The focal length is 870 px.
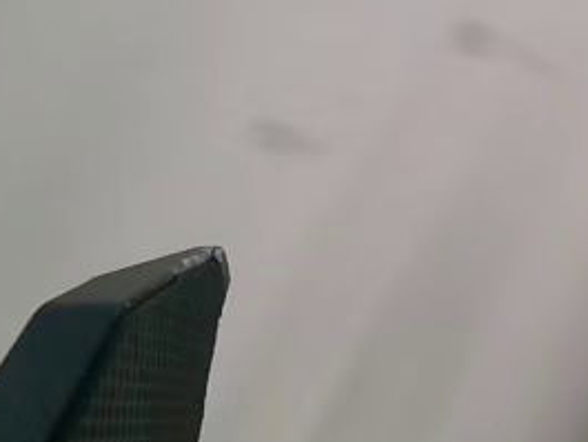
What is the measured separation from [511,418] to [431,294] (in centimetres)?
3.1

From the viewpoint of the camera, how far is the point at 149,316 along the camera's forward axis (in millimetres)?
81

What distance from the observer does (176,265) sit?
3.61 inches

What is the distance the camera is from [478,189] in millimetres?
187

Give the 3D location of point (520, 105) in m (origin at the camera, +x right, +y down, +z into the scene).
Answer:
(0.051, -0.026, 0.192)

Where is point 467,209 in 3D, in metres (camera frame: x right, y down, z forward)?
(0.038, -0.002, 0.186)

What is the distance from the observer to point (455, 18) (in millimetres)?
206

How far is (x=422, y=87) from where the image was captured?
0.202 meters

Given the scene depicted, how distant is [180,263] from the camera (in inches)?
3.66

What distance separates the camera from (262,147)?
0.686ft

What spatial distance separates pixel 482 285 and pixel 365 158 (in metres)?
0.041

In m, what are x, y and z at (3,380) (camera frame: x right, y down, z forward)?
(-0.022, 0.012, 0.071)

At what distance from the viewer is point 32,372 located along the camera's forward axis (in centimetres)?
7.1

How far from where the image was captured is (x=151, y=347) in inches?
3.22
